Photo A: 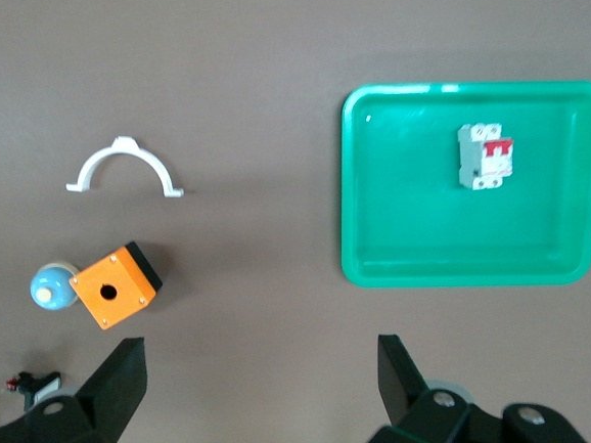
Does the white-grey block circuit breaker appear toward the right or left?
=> Right.
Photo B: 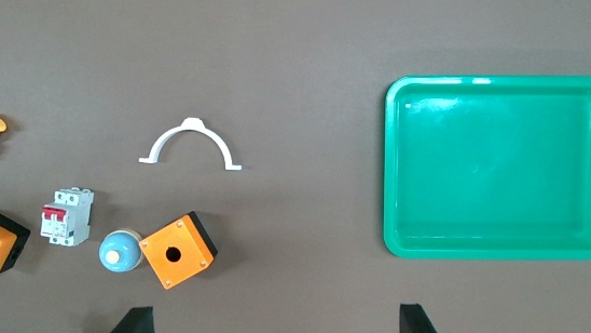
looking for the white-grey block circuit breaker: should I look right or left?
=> Left.
